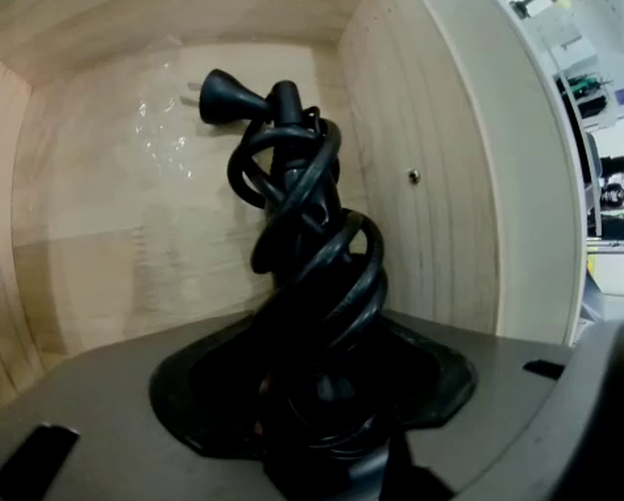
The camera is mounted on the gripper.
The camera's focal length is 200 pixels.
| farther of pixel (475, 194) and pixel (452, 302) | pixel (452, 302) |
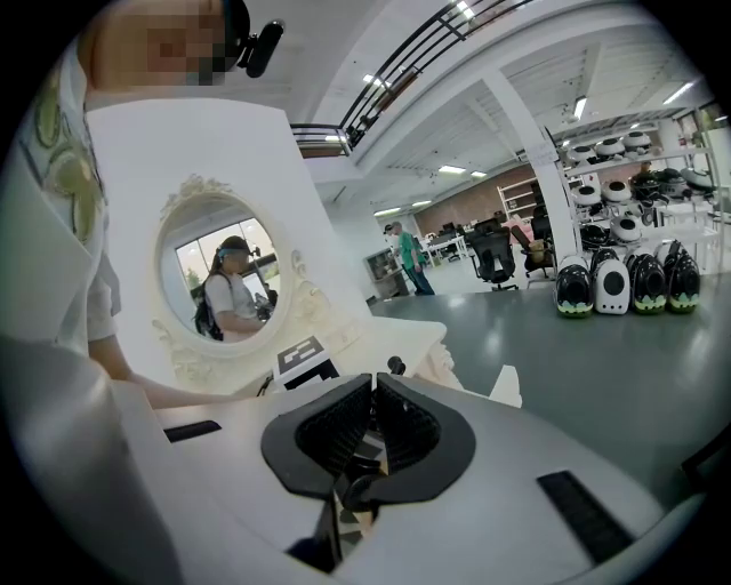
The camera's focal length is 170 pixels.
| farther of pixel (414, 175) and pixel (435, 210) | pixel (435, 210) |
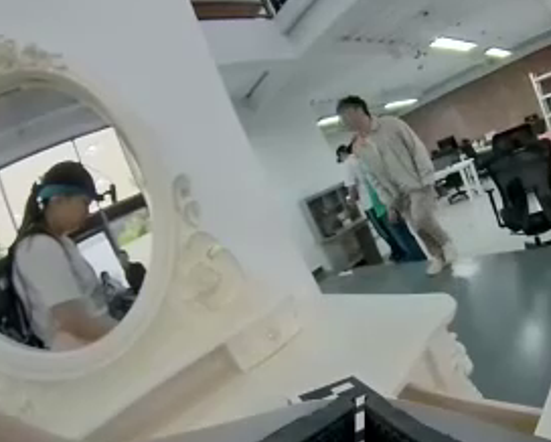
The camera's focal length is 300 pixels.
| farther of pixel (84, 128) and pixel (280, 98) | pixel (280, 98) |
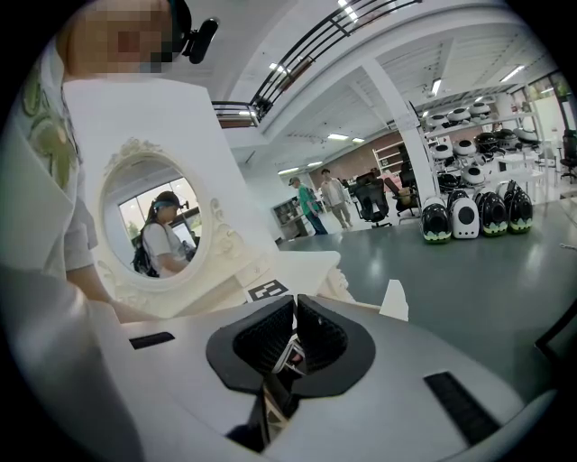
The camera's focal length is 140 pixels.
| farther of pixel (246, 283) and pixel (315, 115) | pixel (315, 115) |
